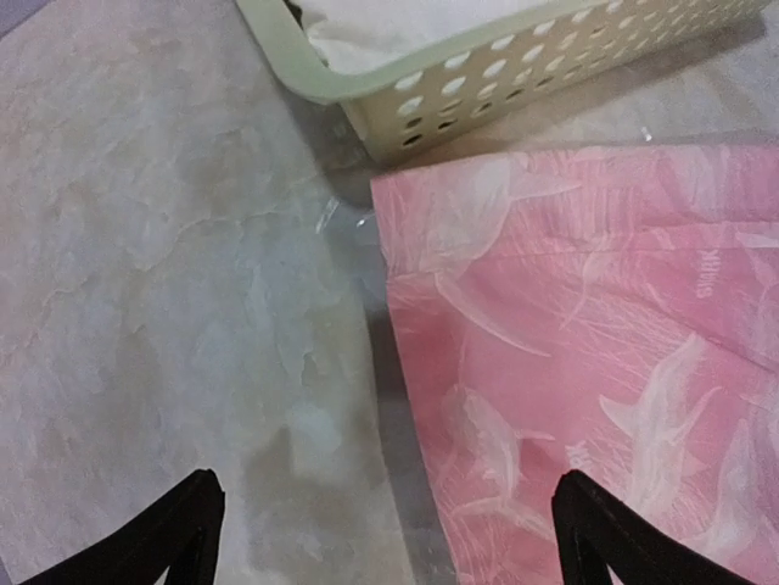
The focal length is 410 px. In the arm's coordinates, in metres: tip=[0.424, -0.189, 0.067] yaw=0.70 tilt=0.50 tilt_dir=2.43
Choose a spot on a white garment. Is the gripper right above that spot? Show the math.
White garment: pixel (358, 35)
Spot straight below the gripper: (403, 426)
Error right in the image ≈ -0.015 m
Error up in the image ≈ 0.150 m
Image right, in the arm's axes = (cos(yaw), sin(yaw)) = (cos(0.70), sin(0.70)) = (0.765, 0.644)
Image up, in the arm's axes = (-sin(yaw), cos(yaw)) = (-0.644, 0.765)
Move = error right · image right + error up · image up = -0.015 · (0.765, 0.644) + 0.150 · (-0.644, 0.765) = (-0.108, 0.105) m
Target = tip + move = (0.424, -0.189) + (-0.108, 0.105) = (0.316, -0.084) m
Length of the move = √((-0.108)² + 0.105²) = 0.151 m
Lined up (within 0.02 m)? 0.151 ≥ 0.02, so no
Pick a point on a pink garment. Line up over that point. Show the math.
Pink garment: pixel (586, 295)
Spot straight below the gripper: (403, 426)
Error right in the image ≈ 0.071 m
Error up in the image ≈ 0.053 m
Image right, in the arm's axes = (cos(yaw), sin(yaw)) = (cos(0.70), sin(0.70)) = (0.765, 0.644)
Image up, in the arm's axes = (-sin(yaw), cos(yaw)) = (-0.644, 0.765)
Move = error right · image right + error up · image up = 0.071 · (0.765, 0.644) + 0.053 · (-0.644, 0.765) = (0.020, 0.086) m
Target = tip + move = (0.424, -0.189) + (0.020, 0.086) = (0.444, -0.103) m
Length of the move = √(0.020² + 0.086²) = 0.088 m
Already lined up (within 0.02 m)? 0.088 ≥ 0.02, so no
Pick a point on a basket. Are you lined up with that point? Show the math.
Basket: pixel (407, 106)
Spot straight below the gripper: (403, 426)
Error right in the image ≈ 0.004 m
Error up in the image ≈ 0.108 m
Image right, in the arm's axes = (cos(yaw), sin(yaw)) = (cos(0.70), sin(0.70)) = (0.765, 0.644)
Image up, in the arm's axes = (-sin(yaw), cos(yaw)) = (-0.644, 0.765)
Move = error right · image right + error up · image up = 0.004 · (0.765, 0.644) + 0.108 · (-0.644, 0.765) = (-0.066, 0.085) m
Target = tip + move = (0.424, -0.189) + (-0.066, 0.085) = (0.358, -0.104) m
Length of the move = √((-0.066)² + 0.085²) = 0.108 m
Lined up (within 0.02 m)? 0.108 ≥ 0.02, so no
